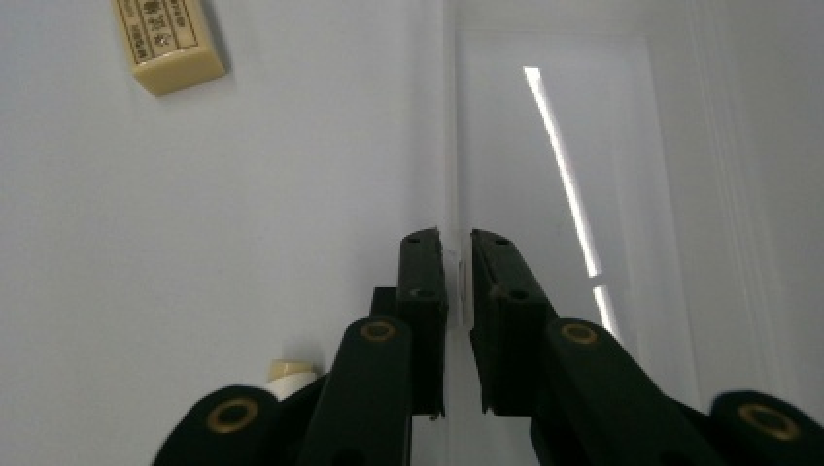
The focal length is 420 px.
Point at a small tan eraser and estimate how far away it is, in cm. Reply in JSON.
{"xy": [173, 57], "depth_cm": 11.8}
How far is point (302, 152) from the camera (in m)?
0.126
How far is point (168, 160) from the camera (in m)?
0.124
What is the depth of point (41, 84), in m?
0.128
